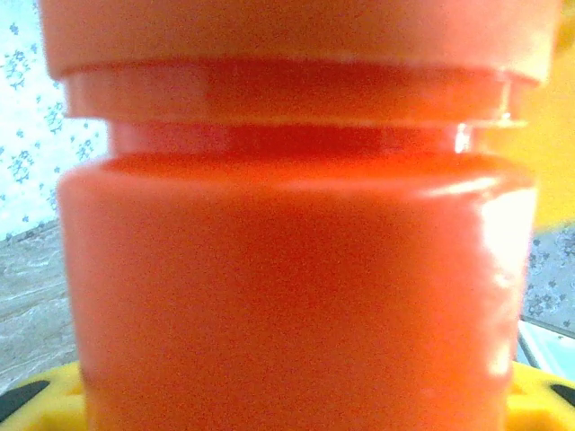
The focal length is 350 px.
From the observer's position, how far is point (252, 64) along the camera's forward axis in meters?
0.05

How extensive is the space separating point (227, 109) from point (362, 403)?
0.05m

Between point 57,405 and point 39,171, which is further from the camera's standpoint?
point 39,171

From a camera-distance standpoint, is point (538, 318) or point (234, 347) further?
point (538, 318)

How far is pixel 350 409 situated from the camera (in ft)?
0.16

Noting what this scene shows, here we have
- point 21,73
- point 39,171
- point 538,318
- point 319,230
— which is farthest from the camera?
point 538,318

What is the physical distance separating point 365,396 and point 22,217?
0.62 m

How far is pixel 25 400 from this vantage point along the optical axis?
6.0 cm

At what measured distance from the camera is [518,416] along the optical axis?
0.196 feet

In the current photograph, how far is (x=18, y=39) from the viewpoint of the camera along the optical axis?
438mm

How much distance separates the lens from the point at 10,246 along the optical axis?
1.582 feet

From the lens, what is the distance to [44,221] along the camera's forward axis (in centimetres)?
55.8

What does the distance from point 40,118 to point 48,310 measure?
0.914 feet

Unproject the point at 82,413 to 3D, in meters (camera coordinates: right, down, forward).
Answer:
(-0.036, 0.033, 0.059)

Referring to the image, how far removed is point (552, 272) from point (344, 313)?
74.2 centimetres

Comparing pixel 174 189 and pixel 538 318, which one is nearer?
pixel 174 189

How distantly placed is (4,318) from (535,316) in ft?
2.69

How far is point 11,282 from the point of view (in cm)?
42.4

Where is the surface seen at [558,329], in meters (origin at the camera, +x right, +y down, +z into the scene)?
(0.487, 0.208, 0.637)

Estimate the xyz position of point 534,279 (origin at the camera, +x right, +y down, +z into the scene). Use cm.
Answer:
(44.2, 11.6, 63.6)

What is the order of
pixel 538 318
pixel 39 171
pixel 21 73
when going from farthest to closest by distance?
pixel 538 318, pixel 39 171, pixel 21 73

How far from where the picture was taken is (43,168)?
527 millimetres
